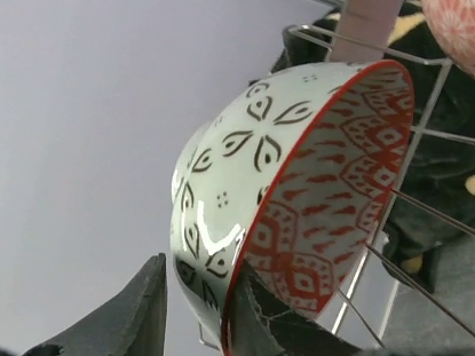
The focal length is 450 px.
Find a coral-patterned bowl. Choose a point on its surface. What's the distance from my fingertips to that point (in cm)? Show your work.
Where the fingertips would meet: pixel (196, 269), depth ~ 14.9 cm
Coral-patterned bowl: pixel (308, 176), depth ~ 19.8 cm
Forward = object depth - fingertip depth = 19.8 - 14.9 = 4.9 cm
Right of the fingertips ~ 4.9 cm
Down from the fingertips ~ -3.5 cm
Total distance = sqrt(forward**2 + right**2 + down**2) = sqrt(4.9**2 + 4.9**2 + (-3.5)**2) = 7.8 cm
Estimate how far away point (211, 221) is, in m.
0.131
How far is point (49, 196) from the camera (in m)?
0.739
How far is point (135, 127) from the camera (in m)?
0.741
